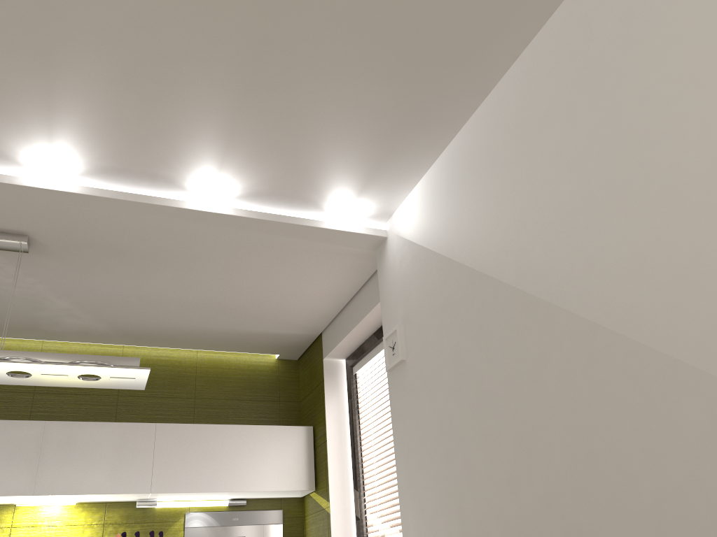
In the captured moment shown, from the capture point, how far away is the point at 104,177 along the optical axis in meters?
2.79

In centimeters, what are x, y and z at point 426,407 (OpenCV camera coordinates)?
(29, 60, 268)

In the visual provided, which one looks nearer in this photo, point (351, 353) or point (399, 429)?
point (399, 429)

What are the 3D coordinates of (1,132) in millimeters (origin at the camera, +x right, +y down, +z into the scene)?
(-1431, -545, 2486)

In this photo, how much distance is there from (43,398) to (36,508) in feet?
2.26

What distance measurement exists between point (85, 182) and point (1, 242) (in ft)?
1.87

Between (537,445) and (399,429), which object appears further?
(399,429)

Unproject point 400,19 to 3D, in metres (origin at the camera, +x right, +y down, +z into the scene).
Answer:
(0.14, -0.85, 2.13)

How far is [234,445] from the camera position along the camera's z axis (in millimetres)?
4113

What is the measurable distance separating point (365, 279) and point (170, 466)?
171cm

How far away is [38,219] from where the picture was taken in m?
2.90

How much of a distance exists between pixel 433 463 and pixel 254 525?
7.13 ft

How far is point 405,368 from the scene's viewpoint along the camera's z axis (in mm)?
2907

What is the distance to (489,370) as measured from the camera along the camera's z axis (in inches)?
89.3

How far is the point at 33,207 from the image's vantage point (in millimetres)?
2813

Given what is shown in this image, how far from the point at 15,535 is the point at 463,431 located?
2972 mm

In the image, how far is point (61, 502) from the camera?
386 centimetres

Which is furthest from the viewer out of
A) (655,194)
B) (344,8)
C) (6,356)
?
(6,356)

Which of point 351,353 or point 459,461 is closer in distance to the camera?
point 459,461

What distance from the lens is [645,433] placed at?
1591 mm

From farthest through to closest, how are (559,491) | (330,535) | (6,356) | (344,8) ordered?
(330,535) → (6,356) → (344,8) → (559,491)

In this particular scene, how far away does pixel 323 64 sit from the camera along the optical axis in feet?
7.50

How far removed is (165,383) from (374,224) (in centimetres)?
214
